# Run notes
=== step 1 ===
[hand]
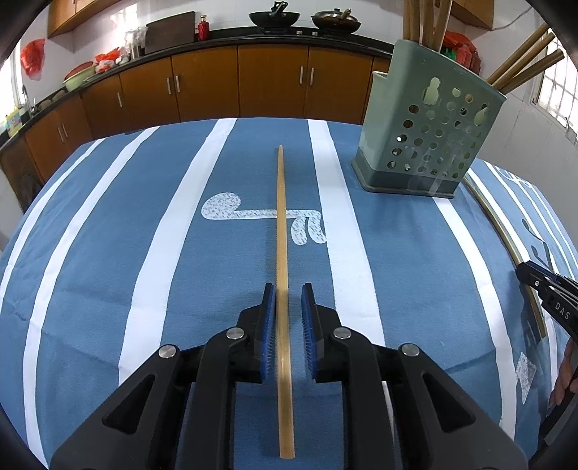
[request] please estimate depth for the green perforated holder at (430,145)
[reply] 0.159 m.
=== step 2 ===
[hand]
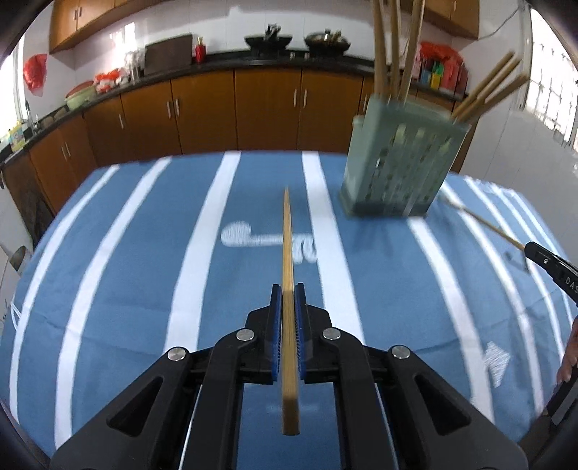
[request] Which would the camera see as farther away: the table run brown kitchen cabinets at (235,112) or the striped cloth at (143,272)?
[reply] The table run brown kitchen cabinets.
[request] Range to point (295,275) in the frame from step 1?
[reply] 0.140 m.
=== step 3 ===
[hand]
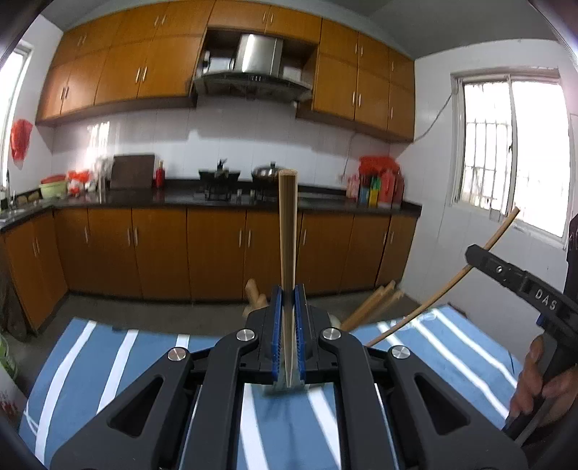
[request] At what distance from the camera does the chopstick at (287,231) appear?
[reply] 0.099 m.
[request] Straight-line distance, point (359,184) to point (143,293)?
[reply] 2.108 m.
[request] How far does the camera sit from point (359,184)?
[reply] 2.072 m.
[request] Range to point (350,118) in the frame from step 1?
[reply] 1.225 m.
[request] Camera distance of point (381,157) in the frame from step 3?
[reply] 2.089 m.
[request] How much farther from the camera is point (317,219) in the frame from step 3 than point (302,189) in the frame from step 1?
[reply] 1.348 m.
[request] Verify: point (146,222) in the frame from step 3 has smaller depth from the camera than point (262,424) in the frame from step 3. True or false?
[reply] False.
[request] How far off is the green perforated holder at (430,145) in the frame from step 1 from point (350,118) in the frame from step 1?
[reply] 1.274 m.
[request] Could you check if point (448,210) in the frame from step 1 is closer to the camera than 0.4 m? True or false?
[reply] True.
